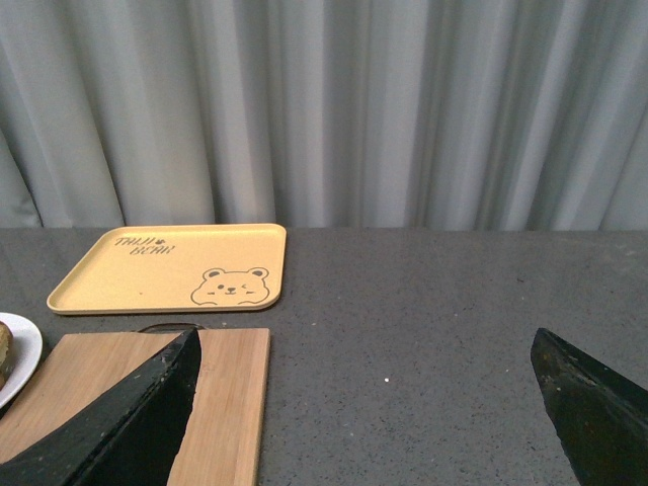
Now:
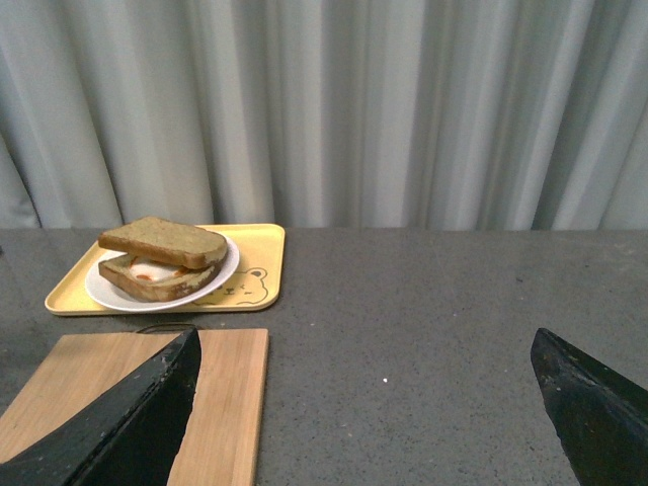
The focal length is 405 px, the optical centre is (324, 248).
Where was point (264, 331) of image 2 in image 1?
[266, 331]
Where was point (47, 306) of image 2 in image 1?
[48, 305]
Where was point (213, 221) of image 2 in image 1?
[214, 220]
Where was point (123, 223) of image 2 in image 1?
[124, 222]
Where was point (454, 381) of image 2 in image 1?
[455, 381]
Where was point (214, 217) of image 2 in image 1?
[215, 216]
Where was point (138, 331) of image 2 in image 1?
[139, 330]
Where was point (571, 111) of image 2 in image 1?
[572, 112]
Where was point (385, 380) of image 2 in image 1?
[386, 380]
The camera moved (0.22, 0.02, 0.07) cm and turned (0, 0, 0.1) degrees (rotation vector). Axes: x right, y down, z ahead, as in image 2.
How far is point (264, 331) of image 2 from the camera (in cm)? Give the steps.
In image 1: (266, 331)
Lens distortion: small
Corrected for the turn = (266, 331) rotated by (0, 0, -0.1) degrees = (266, 331)
Parallax in x = 266 − 264 = 2 px, too small to triangulate
Estimated depth ≈ 47.4 cm
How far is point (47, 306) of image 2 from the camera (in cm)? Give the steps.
In image 1: (48, 305)
Lens distortion: small
Corrected for the turn = (48, 305) rotated by (0, 0, -0.1) degrees = (48, 305)
Parallax in x = 48 − 47 = 1 px, too small to triangulate
Estimated depth ≈ 52.3 cm
